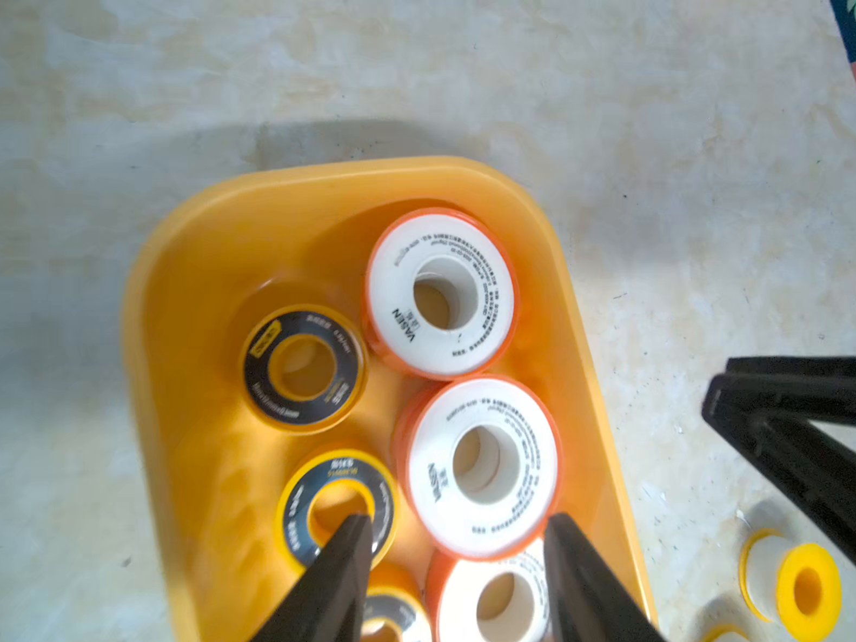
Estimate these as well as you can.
the white-and-orange spool @ (789, 573) distance from fingertips	27.4 centimetres
